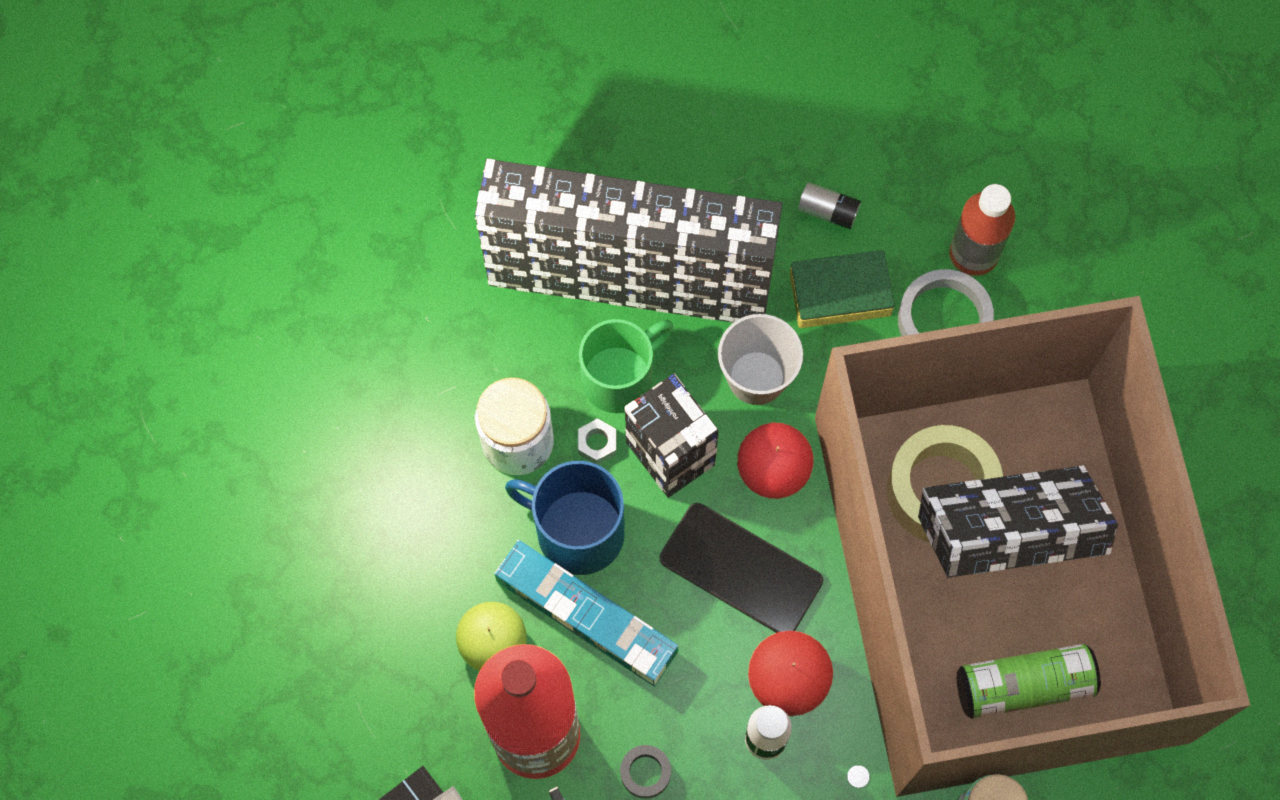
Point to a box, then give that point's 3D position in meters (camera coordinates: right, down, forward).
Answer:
(586, 613), at (-0.054, 0.214, 2.101)

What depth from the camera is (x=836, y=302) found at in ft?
7.251

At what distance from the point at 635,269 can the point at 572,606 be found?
0.347 meters

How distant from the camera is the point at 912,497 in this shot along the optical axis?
2123mm

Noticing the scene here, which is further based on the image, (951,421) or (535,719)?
(951,421)

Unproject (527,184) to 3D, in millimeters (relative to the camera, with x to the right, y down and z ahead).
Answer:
(-111, -213, 2075)

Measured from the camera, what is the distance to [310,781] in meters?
2.086

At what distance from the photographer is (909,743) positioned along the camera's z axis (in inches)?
76.14

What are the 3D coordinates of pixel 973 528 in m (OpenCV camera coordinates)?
(0.324, 0.125, 2.038)

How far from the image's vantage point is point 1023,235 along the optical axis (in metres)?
2.267

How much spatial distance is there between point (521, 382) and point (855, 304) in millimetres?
371

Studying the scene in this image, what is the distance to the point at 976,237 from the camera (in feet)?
7.089

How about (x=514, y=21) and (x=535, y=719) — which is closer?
(x=535, y=719)

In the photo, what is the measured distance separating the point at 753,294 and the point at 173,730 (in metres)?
0.732

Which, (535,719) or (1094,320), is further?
(1094,320)

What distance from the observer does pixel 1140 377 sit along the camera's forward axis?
202.1 centimetres

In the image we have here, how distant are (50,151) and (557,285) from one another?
586mm

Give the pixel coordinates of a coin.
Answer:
(858, 776)

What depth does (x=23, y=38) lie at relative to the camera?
234.5cm
